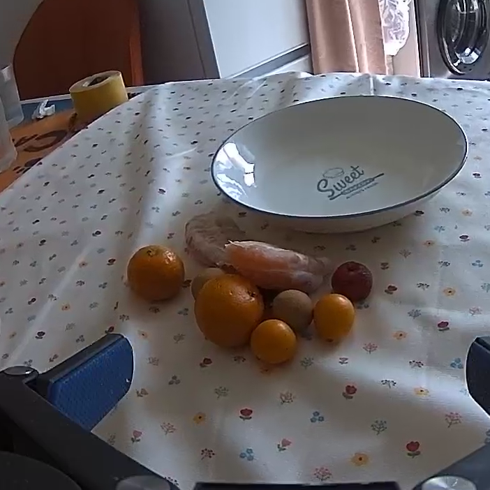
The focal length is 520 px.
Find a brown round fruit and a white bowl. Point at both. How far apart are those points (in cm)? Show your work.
Brown round fruit: pixel (291, 306), depth ≈ 29.6 cm
White bowl: pixel (338, 164), depth ≈ 45.6 cm
Offset in the image plane ≈ 10.4 cm
Depth offset = 45.6 - 29.6 = 16.0 cm
Distance = sqrt(offset in the image plane^2 + depth offset^2) = sqrt(10.4^2 + 16.0^2) = 19.1 cm
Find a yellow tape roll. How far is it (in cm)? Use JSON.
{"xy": [98, 94], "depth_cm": 67.4}
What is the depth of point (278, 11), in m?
1.277
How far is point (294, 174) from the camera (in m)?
0.453
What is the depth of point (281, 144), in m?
0.478
